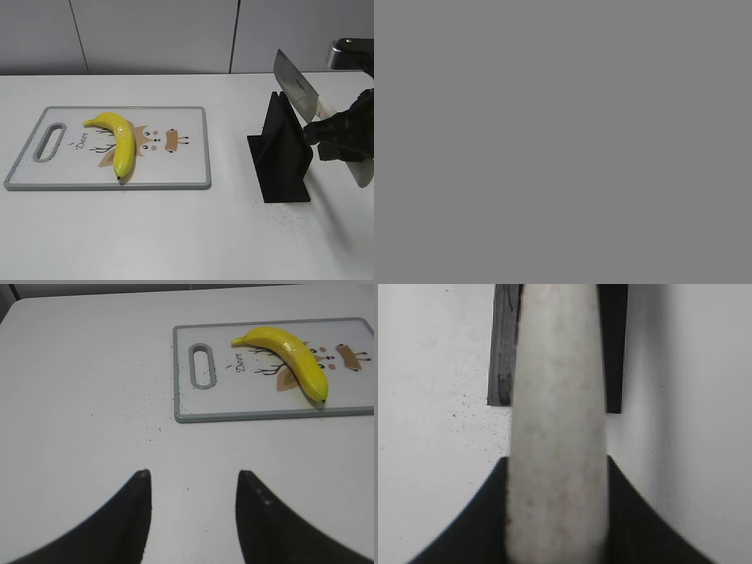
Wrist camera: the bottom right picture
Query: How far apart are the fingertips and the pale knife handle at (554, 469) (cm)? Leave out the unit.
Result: 4.4
